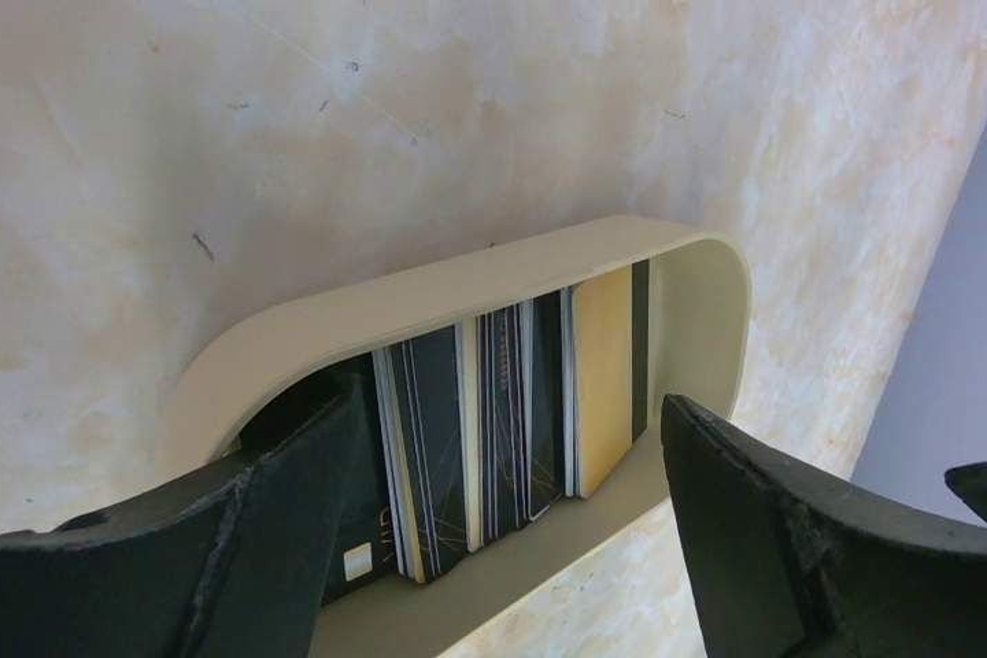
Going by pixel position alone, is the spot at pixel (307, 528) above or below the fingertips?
below

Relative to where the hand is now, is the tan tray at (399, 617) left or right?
left

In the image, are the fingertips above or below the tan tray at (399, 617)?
above

